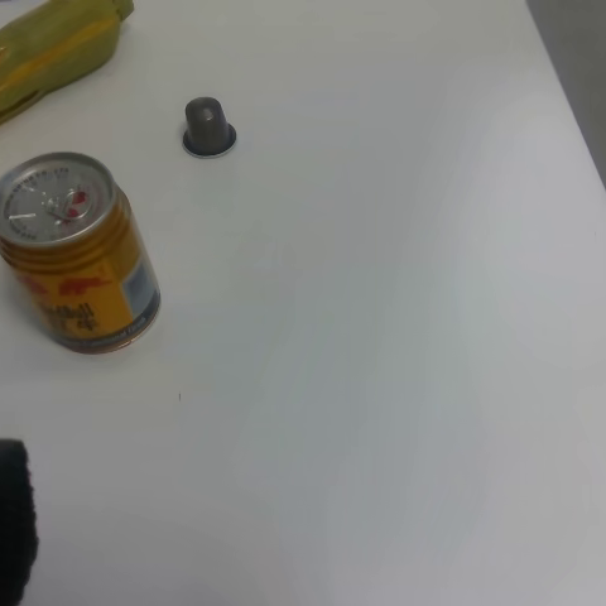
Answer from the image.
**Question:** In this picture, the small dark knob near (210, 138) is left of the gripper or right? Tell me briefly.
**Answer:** Left, as far as I can tell.

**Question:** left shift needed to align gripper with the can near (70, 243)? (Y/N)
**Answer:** Y

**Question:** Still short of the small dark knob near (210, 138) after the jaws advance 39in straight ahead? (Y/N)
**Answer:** N

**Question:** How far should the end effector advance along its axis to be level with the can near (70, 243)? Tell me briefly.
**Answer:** Around 9.6in to go.

